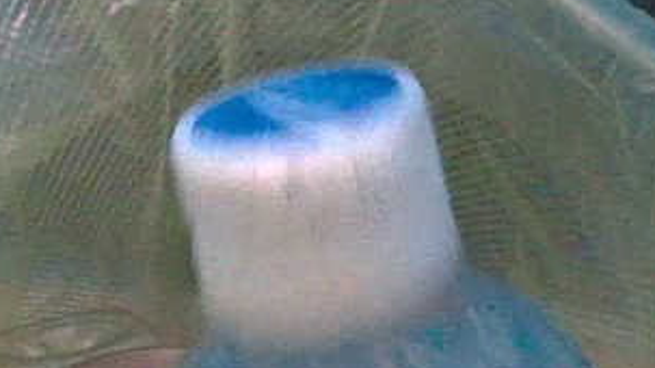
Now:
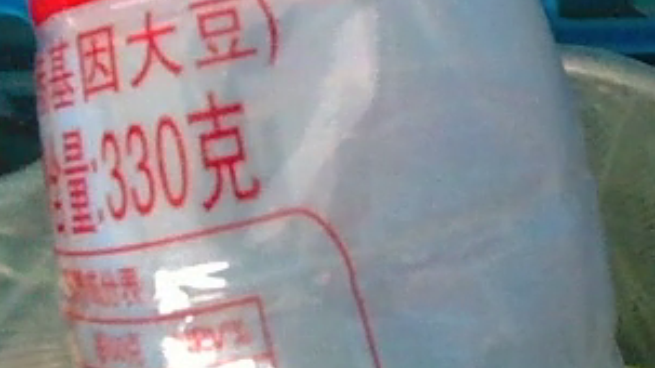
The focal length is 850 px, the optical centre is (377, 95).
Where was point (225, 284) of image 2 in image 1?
moved
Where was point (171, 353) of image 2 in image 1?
moved
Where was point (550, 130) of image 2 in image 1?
moved
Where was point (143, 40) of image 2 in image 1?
moved
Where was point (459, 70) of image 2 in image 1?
moved
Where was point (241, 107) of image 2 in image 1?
moved
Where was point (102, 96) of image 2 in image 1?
moved
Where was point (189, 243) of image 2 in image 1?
moved
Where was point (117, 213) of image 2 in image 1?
moved
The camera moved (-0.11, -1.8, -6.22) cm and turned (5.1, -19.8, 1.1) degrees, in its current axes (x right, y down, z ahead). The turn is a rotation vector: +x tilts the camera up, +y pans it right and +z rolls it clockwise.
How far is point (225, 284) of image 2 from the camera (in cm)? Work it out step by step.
Same point in image 1: it moved, so can't triangulate
Depth by eye ≈ 6.0 cm
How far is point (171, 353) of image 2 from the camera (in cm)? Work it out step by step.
Same point in image 1: it moved, so can't triangulate
Depth by eye ≈ 6.1 cm
